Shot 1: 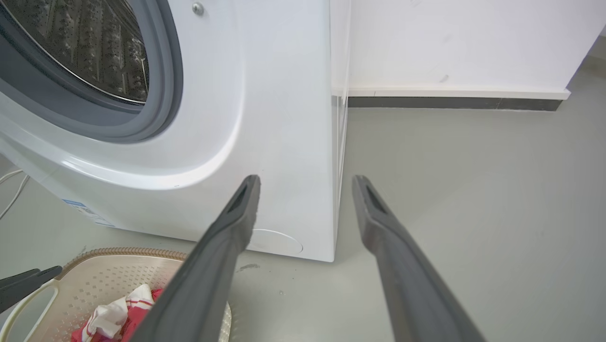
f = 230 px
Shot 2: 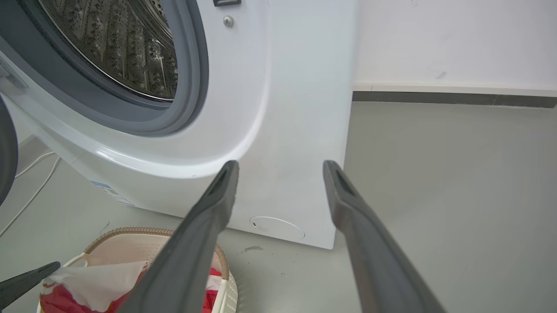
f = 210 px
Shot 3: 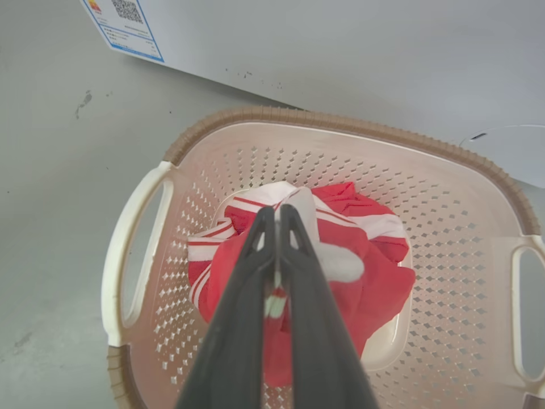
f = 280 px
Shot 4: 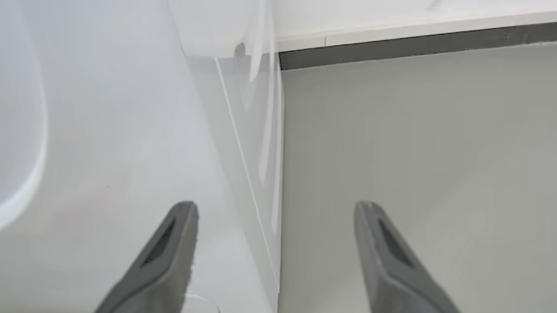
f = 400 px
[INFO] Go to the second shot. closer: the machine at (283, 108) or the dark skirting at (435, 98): the machine
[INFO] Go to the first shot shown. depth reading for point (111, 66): 20 inches
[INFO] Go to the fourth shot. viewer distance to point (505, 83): 30 inches
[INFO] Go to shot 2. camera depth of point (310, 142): 9 inches
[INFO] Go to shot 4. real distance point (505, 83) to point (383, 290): 32 inches
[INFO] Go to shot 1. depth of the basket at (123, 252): 15 inches
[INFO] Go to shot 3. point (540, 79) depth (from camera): 8 inches
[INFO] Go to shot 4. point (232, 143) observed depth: 11 inches
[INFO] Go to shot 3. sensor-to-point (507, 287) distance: 9 inches
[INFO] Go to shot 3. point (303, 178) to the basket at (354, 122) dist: 4 inches
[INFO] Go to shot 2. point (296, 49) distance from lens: 6 inches
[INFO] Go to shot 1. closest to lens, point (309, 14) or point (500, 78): point (309, 14)
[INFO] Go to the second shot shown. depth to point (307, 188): 12 inches
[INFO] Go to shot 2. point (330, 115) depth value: 8 inches
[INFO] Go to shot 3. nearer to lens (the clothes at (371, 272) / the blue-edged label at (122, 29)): the clothes
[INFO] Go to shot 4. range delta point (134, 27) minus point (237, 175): -4 inches
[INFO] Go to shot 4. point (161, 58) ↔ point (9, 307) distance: 16 inches
